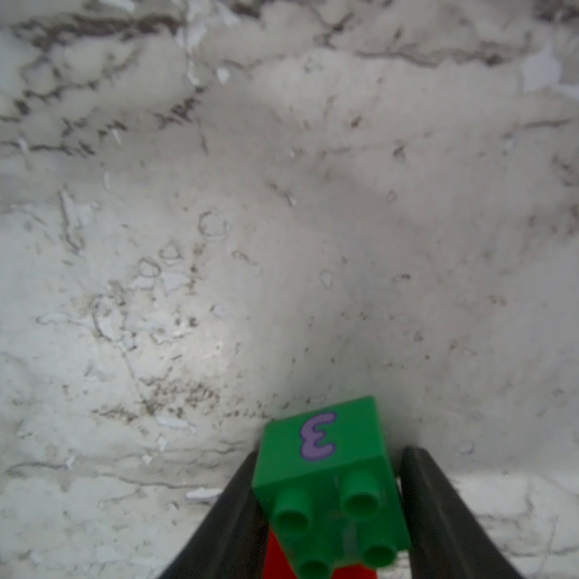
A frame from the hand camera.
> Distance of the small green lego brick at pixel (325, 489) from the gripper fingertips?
The Euclidean distance from the gripper fingertips to the small green lego brick at pixel (325, 489) is 2 cm.
